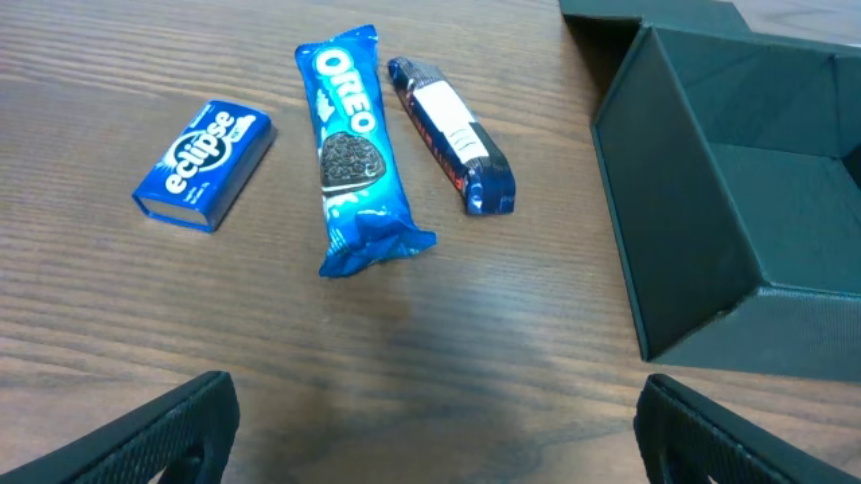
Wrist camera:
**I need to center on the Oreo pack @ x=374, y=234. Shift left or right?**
left

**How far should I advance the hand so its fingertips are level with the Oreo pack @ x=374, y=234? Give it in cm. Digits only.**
11.4

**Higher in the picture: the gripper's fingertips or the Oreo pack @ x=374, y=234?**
the Oreo pack @ x=374, y=234

